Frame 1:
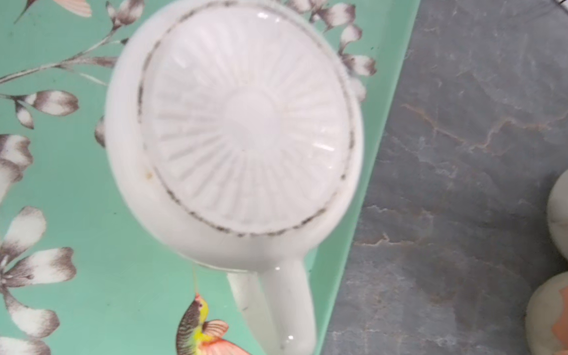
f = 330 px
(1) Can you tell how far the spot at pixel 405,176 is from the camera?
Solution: About 25.2 cm.
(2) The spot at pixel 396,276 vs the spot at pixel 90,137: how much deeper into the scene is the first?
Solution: Looks like 6.3 cm.
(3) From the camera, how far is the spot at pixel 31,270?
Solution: Somewhere near 14.7 cm.
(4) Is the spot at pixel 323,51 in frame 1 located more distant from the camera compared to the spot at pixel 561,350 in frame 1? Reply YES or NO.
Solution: NO
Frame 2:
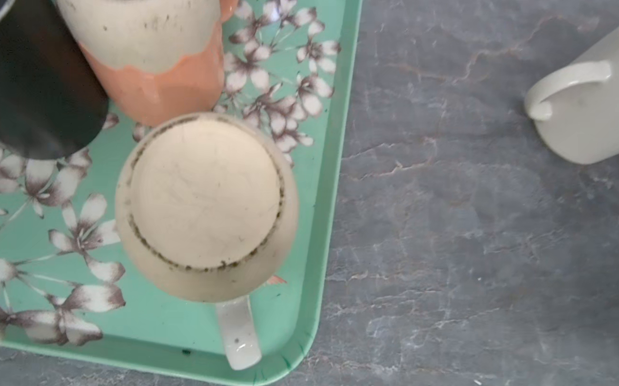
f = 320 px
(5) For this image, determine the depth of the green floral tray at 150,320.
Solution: Estimated at 19.6 cm.
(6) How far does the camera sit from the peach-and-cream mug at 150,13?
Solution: Depth: 16.0 cm.
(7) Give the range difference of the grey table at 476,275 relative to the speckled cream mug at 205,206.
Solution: The gap is 12.6 cm.
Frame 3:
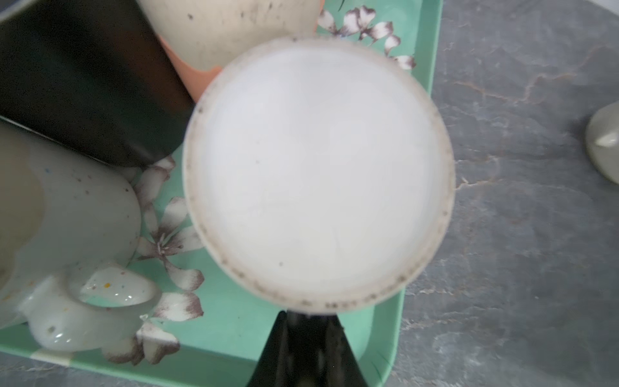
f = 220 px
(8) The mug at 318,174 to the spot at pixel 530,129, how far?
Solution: Close to 27.2 cm.
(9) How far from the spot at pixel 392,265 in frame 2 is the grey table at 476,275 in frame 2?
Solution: It's about 7.1 cm.
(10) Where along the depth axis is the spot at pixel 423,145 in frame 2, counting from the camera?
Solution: I'd say 28.8 cm.
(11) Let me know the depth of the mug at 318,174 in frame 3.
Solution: Roughly 5.6 cm.
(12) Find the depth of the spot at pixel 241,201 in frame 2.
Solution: That's 13.8 cm.
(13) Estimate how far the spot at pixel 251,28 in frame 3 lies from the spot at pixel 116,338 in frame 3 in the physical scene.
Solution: Roughly 14.2 cm.
